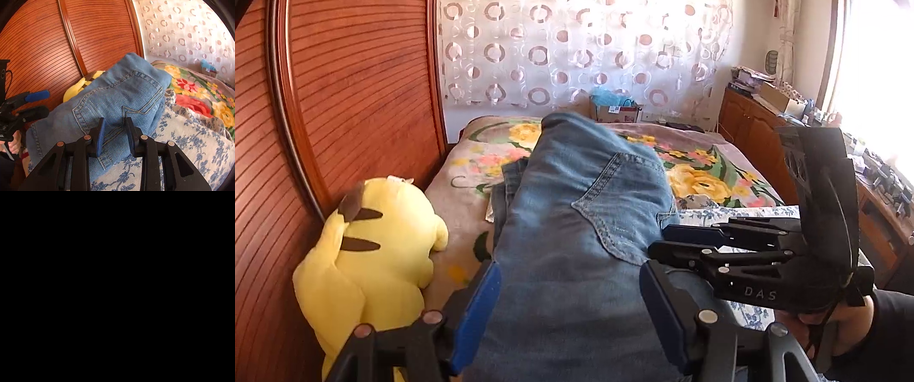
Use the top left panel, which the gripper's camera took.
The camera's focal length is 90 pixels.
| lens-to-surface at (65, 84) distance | 61.0 centimeters |
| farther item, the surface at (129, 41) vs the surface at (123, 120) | the surface at (129, 41) |
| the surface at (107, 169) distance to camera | 8.8 centimeters |
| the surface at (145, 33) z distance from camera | 149.7 centimeters |
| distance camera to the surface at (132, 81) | 14.1 centimeters |
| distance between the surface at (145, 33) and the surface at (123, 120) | 205.8 centimeters |
